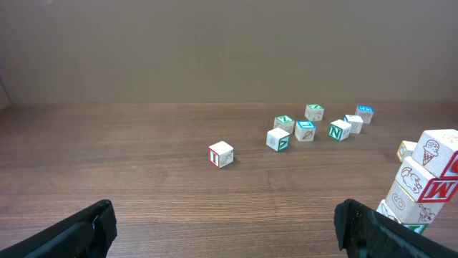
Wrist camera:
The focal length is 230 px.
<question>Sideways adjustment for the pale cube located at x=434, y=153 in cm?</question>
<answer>17.8 to the right</answer>
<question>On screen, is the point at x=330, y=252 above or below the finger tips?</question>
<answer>below</answer>
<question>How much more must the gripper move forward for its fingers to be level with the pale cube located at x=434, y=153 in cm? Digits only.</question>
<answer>9.9</answer>
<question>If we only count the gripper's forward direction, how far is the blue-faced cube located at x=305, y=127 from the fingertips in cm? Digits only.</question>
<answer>33.7</answer>
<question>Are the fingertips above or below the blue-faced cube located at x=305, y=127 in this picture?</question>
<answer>below</answer>
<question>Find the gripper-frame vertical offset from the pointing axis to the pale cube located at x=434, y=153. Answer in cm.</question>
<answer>3.4 down</answer>
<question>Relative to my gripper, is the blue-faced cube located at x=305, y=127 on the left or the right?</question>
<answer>right</answer>
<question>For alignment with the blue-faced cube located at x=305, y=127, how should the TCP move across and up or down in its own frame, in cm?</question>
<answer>14.7 to the right, 12.3 down</answer>
